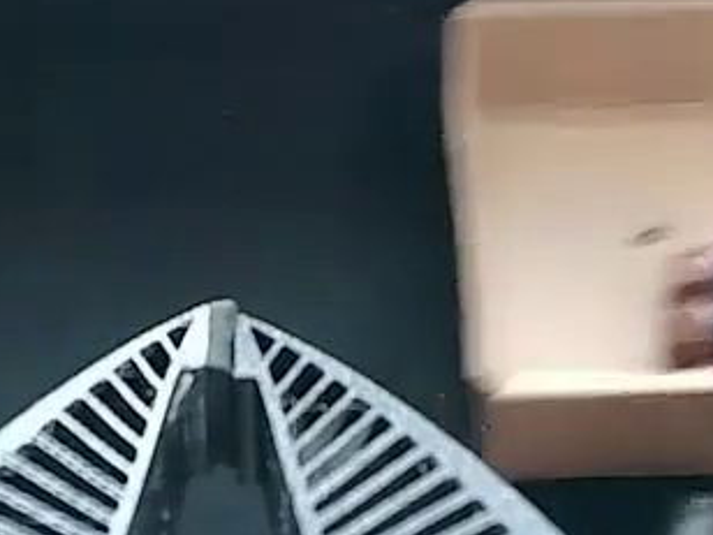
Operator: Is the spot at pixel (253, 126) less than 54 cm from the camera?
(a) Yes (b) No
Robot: a
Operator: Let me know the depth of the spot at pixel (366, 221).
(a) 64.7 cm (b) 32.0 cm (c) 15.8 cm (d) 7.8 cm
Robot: b
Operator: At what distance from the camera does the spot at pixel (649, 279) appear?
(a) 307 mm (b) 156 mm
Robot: a
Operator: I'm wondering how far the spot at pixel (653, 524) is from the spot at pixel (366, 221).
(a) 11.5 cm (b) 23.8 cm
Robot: a
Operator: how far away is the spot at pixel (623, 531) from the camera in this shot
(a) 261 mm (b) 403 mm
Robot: a
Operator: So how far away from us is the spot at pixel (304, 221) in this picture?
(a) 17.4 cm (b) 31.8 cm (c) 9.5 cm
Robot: b
